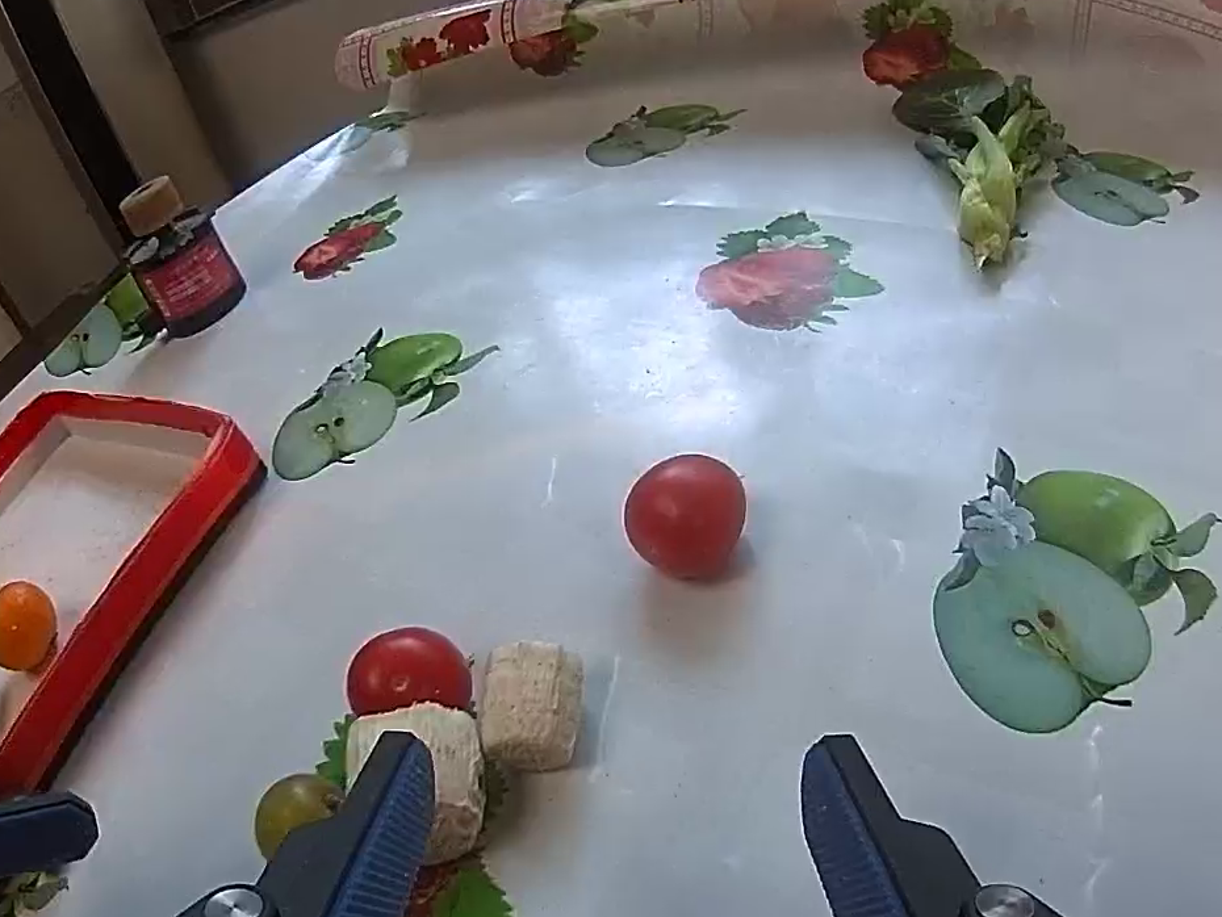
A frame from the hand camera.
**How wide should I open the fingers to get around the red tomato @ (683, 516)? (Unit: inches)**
About 1.2 in.

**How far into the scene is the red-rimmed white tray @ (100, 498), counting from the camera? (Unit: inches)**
I'd say 12.9 in.

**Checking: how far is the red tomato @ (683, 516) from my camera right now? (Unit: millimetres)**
About 207 mm.

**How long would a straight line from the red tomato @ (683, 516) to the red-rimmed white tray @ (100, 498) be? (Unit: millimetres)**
They're about 286 mm apart.

